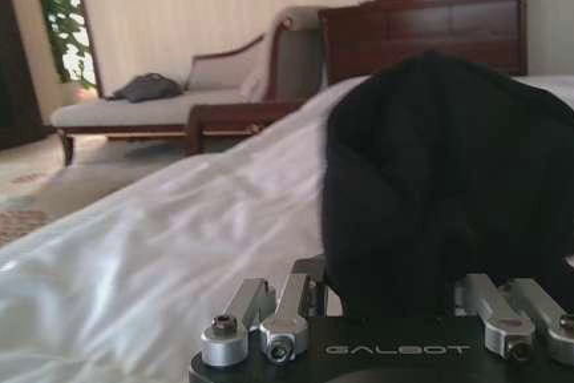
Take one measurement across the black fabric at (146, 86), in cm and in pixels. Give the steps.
Real size ≈ 42.2 cm
Edge pixels: (116, 91), (176, 83)
Apparent size = √((176 − 116)² + (91 − 83)²) = 61 px
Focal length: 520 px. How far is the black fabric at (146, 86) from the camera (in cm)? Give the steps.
Depth = focal length × real size ÷ apparent size = 520 × 42.2 ÷ 61 = 359.7 cm
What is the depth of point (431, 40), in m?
2.927
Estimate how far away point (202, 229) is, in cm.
55.0
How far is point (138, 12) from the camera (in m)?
3.944
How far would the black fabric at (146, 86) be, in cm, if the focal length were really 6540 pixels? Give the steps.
Depth = focal length × real size ÷ apparent size = 6540 × 42.2 ÷ 61 = 4524.4 cm
